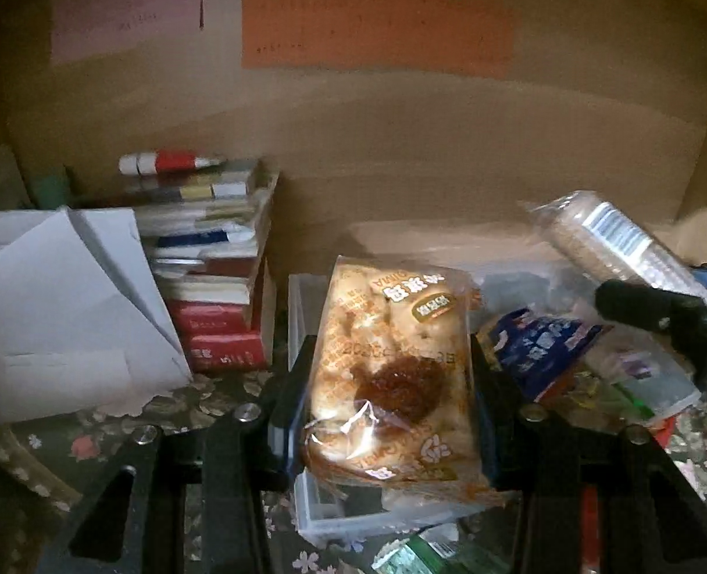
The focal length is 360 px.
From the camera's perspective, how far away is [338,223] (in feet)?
1.01

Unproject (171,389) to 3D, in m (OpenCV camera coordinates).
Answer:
(-0.129, 0.074, 0.222)

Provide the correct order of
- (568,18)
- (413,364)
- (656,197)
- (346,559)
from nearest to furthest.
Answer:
(413,364) < (346,559) < (568,18) < (656,197)

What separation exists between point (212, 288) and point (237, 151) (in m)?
0.11

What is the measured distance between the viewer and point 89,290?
16.4 centimetres

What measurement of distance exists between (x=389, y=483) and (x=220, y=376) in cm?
19.0

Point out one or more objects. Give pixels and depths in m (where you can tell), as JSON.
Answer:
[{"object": "clear bread packet", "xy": [392, 373]}, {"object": "green packet", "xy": [439, 564]}, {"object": "blue snack bag", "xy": [543, 344], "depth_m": 0.208}]

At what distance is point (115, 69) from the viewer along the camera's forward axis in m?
0.19

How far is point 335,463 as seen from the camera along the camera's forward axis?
3.24 inches

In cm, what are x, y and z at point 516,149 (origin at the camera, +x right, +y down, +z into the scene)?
(13.9, -11.8, 26.9)

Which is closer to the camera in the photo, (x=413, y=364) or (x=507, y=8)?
(x=413, y=364)

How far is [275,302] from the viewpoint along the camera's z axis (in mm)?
318

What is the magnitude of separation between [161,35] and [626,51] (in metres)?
0.39

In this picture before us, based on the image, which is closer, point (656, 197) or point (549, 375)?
point (549, 375)

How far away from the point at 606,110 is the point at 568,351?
0.756 ft

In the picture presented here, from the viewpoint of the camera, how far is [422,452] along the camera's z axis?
81mm

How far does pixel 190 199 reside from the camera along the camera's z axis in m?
0.21

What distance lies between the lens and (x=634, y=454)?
53 mm
